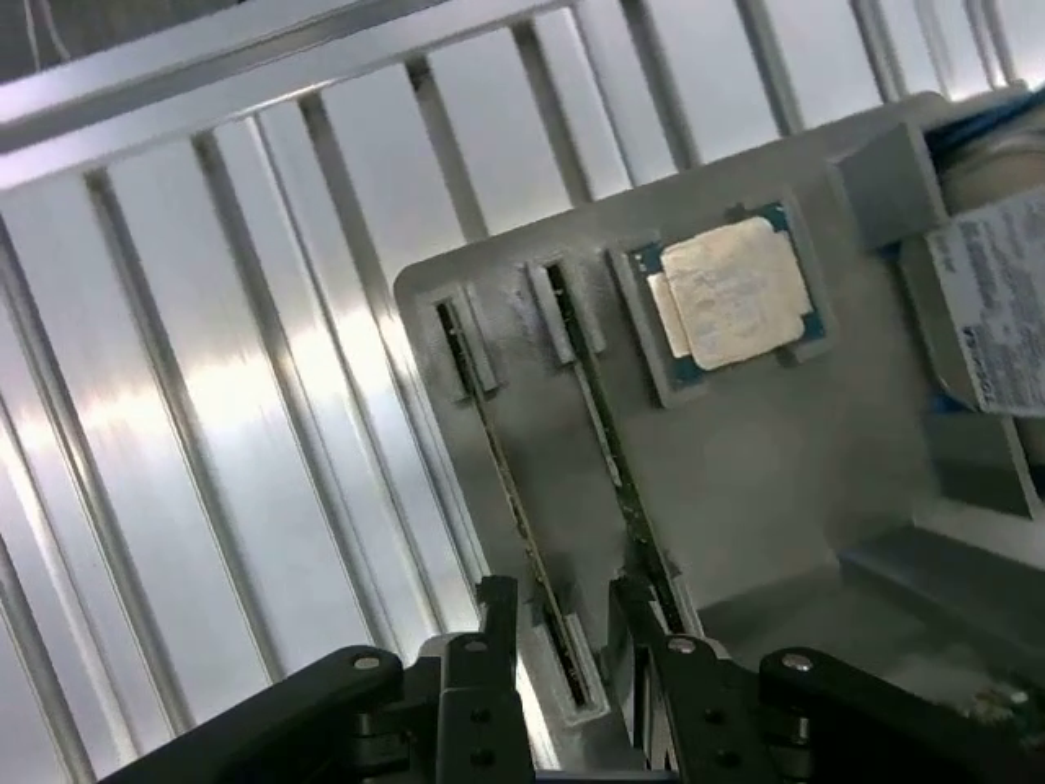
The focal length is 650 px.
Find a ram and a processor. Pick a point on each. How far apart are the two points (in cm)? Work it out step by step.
Ram: at (505, 490), depth ≈ 22.2 cm
Processor: at (730, 296), depth ≈ 20.9 cm
Difference across the image ≈ 9.8 cm
Depth difference = 22.2 − 20.9 = 1.3 cm
Straight-line distance = √(difference across the image² + depth difference²) = √(9.8² + 1.3²) = 9.9 cm
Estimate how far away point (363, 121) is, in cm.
22.7
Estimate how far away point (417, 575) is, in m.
0.232
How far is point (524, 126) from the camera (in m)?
0.227
